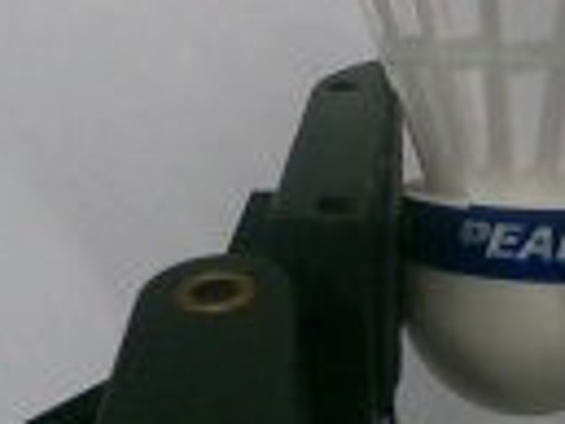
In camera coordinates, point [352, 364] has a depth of 8 centimeters.
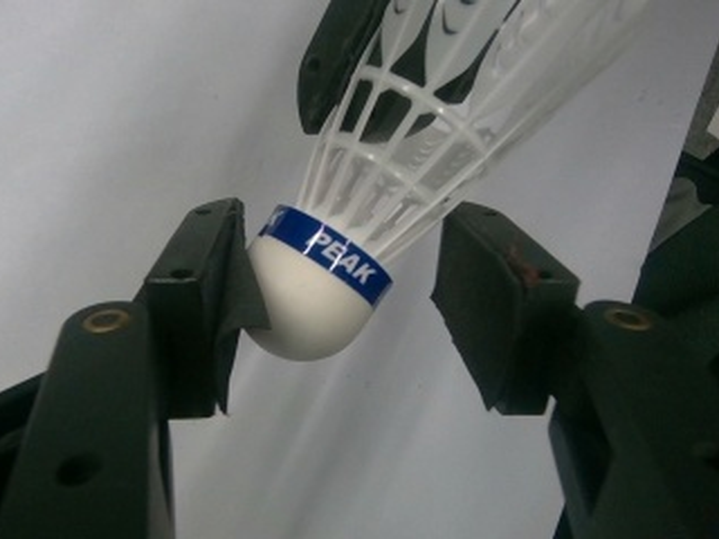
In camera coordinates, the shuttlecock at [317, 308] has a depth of 8 centimeters.
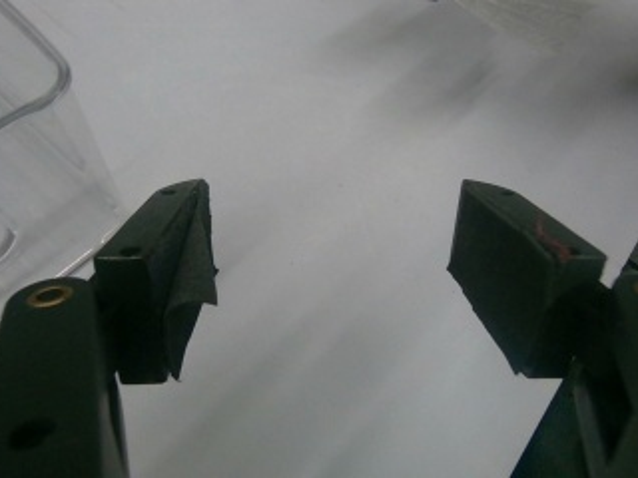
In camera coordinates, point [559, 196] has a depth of 22 centimeters.
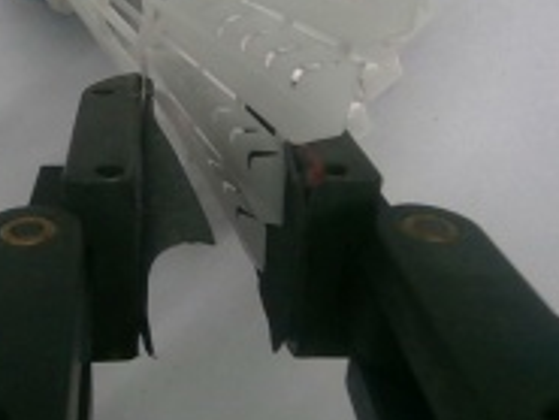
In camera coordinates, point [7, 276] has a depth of 7 centimeters.
